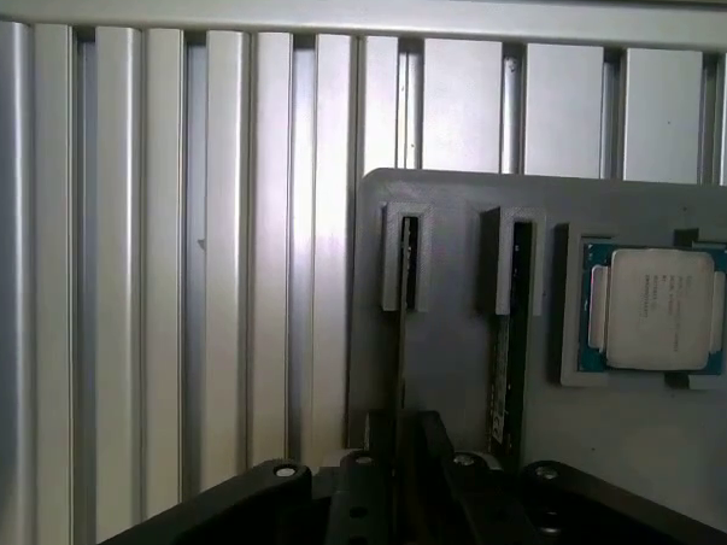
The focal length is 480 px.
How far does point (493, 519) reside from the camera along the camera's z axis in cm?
8.0

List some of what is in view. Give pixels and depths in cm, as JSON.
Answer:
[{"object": "processor chip", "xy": [657, 308], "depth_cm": 16.3}, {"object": "ram", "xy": [405, 287], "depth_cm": 15.0}, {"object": "grey holder", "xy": [453, 215], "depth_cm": 17.4}]

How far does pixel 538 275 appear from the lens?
151 mm

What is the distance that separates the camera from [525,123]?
0.182 metres

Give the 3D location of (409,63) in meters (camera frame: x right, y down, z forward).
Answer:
(0.018, -0.081, 0.183)

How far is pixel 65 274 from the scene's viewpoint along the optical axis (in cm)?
17.7

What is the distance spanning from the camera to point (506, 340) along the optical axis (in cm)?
15.9

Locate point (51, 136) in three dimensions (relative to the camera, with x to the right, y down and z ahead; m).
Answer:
(-0.116, -0.050, 0.176)

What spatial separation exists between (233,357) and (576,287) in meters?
0.128

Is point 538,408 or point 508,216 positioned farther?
point 538,408

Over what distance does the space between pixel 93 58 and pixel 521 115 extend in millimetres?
164

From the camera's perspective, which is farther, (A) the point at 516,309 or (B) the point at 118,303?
(B) the point at 118,303

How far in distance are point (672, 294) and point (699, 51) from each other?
0.101 meters

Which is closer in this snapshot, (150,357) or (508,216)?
(508,216)

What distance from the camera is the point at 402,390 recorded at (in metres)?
0.160

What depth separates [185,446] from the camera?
0.181m

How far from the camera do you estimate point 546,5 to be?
0.599 ft

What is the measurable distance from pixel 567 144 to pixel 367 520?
15.7cm
